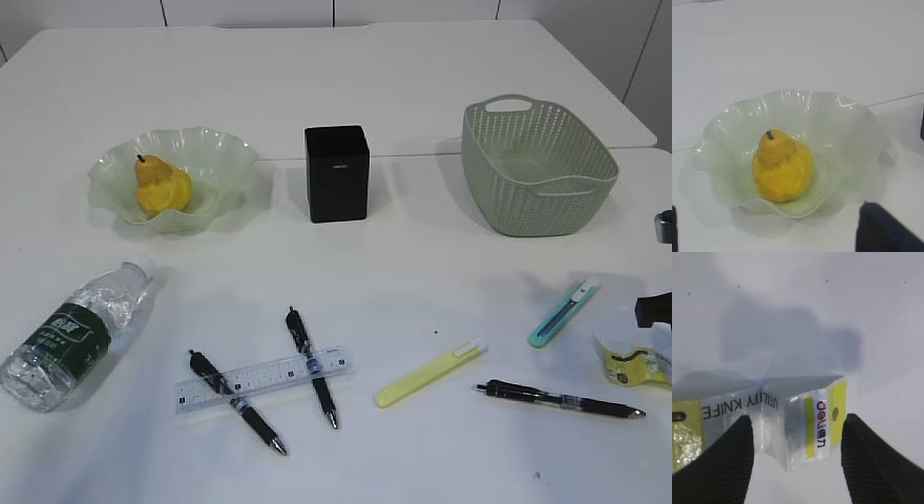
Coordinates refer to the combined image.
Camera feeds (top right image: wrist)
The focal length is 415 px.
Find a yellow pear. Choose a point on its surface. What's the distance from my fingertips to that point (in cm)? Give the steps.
Where the fingertips would meet: at (766, 233), depth ~ 12.0 cm
Yellow pear: at (783, 167), depth ~ 43.1 cm
Ahead = object depth - fingertip depth = 43.1 - 12.0 = 31.1 cm
Right of the fingertips ~ 2.3 cm
Down from the fingertips ~ 1.4 cm
Distance = sqrt(ahead**2 + right**2 + down**2) = sqrt(31.1**2 + 2.3**2 + 1.4**2) = 31.2 cm
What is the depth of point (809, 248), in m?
0.414
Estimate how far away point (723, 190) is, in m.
0.436
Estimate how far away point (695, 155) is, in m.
0.467
